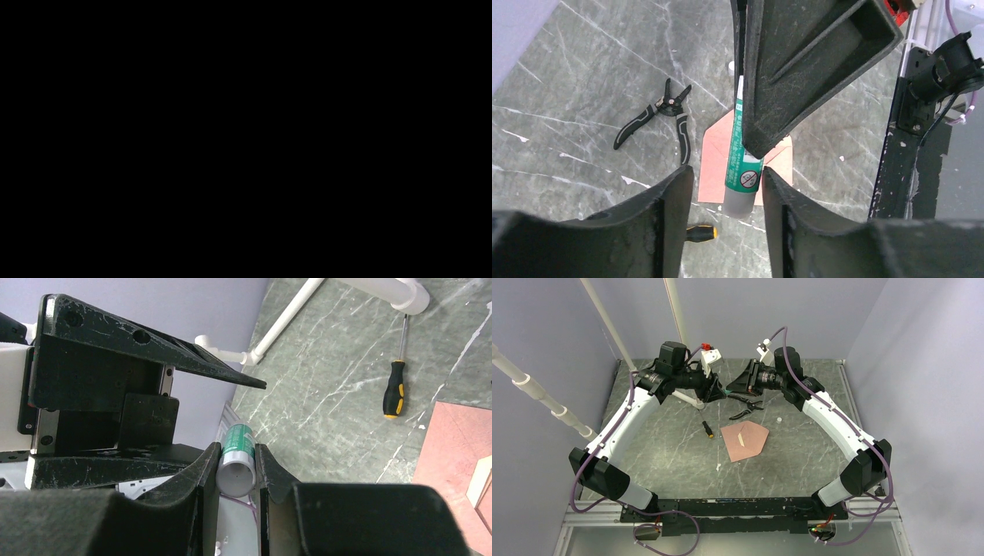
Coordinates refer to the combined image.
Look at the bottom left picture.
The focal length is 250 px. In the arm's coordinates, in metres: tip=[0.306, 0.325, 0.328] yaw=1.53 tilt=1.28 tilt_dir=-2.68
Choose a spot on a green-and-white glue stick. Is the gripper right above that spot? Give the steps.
Green-and-white glue stick: pixel (238, 465)
Where the gripper would land: (461, 446)
Error right in the image ~ 0.025 m, ignoring height (the point only appears left of the landing spot because of the viewpoint)
Error up in the image ~ -0.009 m
Image right, in the arm's axes = (cos(yaw), sin(yaw)) = (cos(1.53), sin(1.53)) = (0.041, 0.999)
Image up, in the arm's axes = (-sin(yaw), cos(yaw)) = (-0.999, 0.041)
Move = error right * image right + error up * image up = 0.025 * (0.041, 0.999) + (-0.009) * (-0.999, 0.041) = (0.010, 0.025) m
Goal = tip + move = (0.306, 0.325) + (0.010, 0.025) = (0.316, 0.350) m
Distance to move = sqrt(0.010**2 + 0.025**2) = 0.027 m
Lined up (within 0.02 m)? 0.027 >= 0.02, so no
